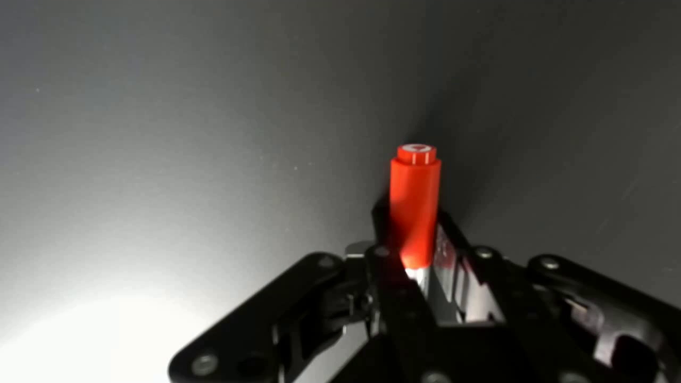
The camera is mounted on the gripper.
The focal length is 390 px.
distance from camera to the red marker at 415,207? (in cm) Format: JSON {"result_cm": 15.1}
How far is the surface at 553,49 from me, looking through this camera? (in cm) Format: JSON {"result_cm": 15.0}
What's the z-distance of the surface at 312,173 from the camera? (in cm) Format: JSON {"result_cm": 16.3}
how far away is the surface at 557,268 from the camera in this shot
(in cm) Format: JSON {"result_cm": 11.7}
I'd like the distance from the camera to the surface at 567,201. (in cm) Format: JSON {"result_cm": 17.1}
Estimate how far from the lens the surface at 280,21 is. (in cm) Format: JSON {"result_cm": 14.3}
